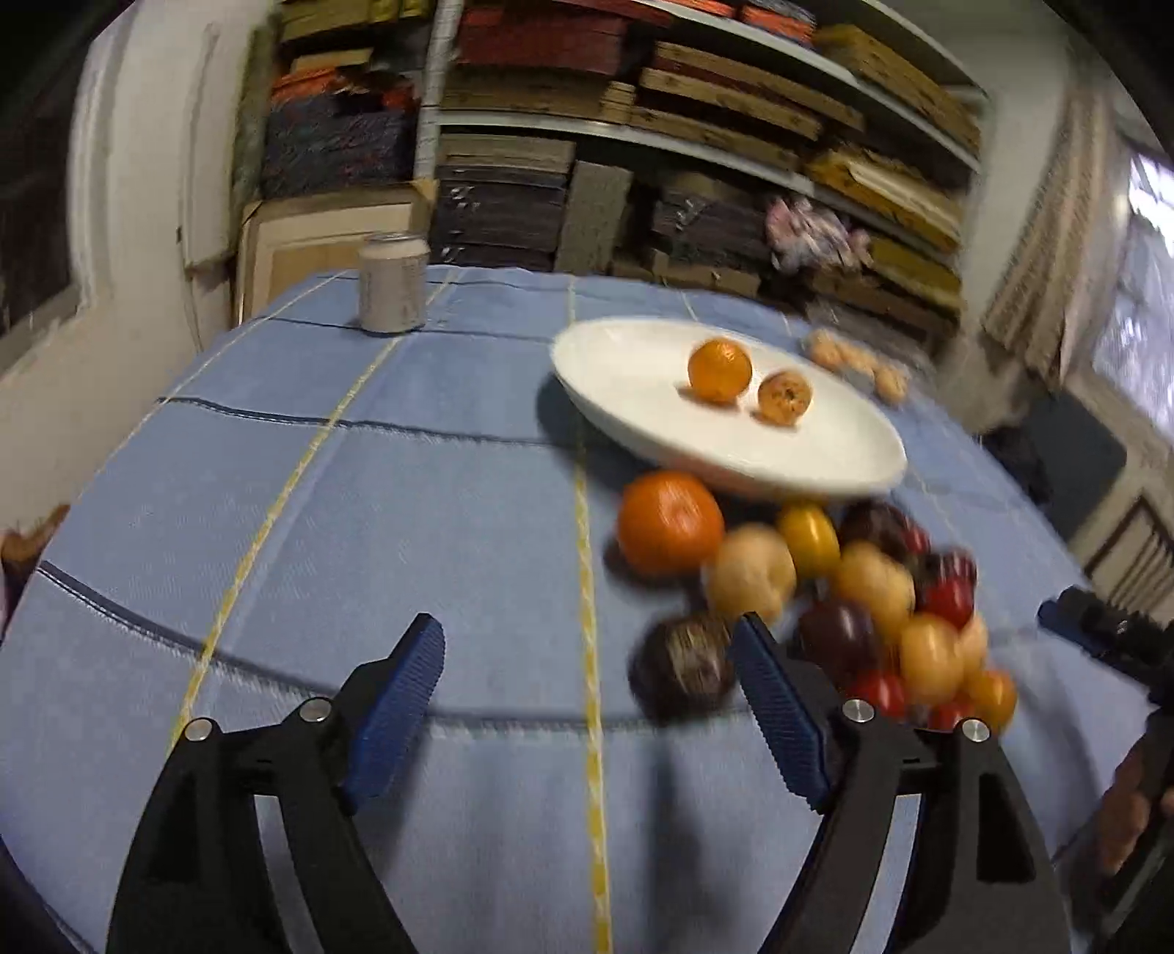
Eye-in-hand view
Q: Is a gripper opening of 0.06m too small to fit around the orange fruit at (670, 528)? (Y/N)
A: N.
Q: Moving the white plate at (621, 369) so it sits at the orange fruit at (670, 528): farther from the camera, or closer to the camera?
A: Closer.
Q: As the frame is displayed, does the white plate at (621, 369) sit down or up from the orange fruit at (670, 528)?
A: Up.
